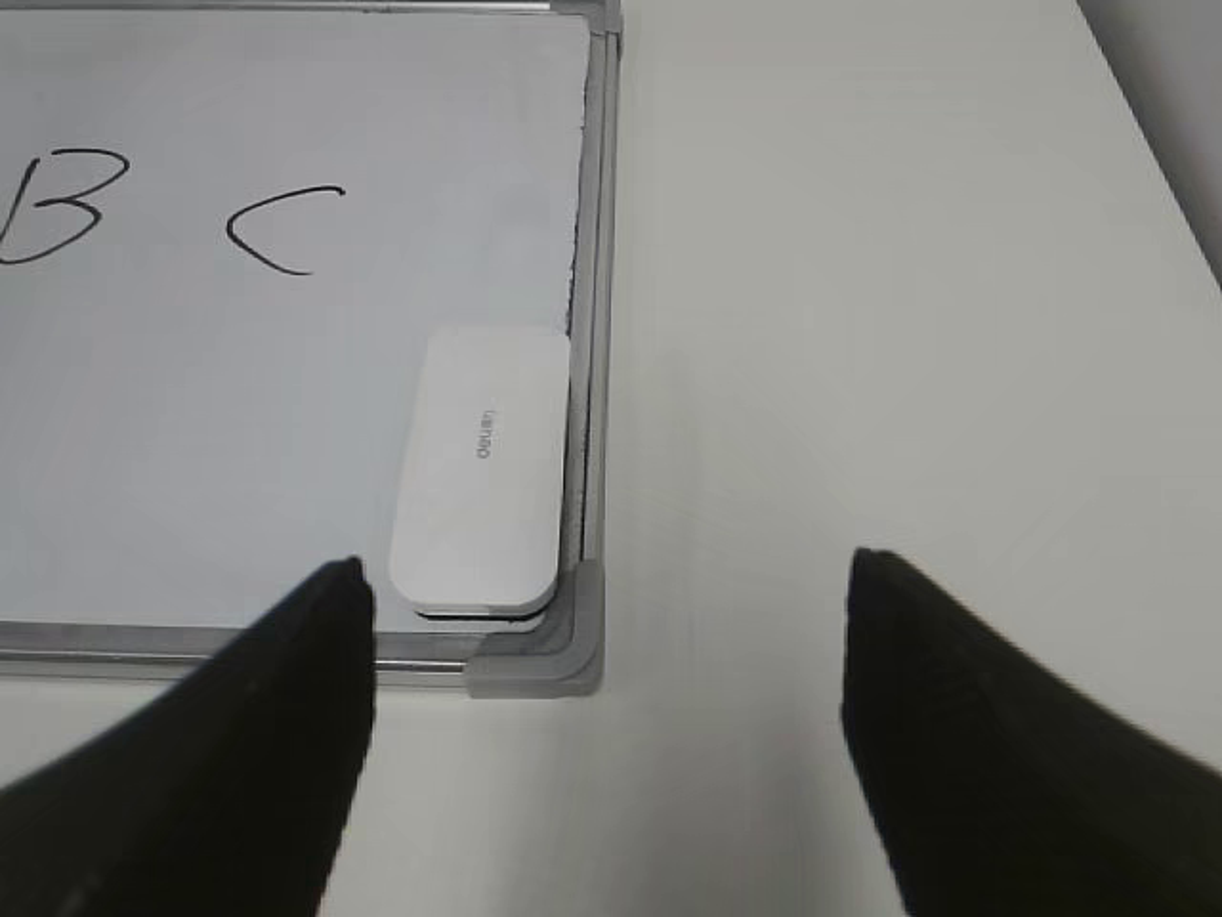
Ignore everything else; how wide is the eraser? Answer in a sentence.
For the eraser, the width is 61 mm.
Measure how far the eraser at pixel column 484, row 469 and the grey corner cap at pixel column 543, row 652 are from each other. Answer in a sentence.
The actual distance between the eraser and the grey corner cap is close to 72 mm.
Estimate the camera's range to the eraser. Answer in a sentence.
In this image, the depth of the eraser is roughly 354 mm.
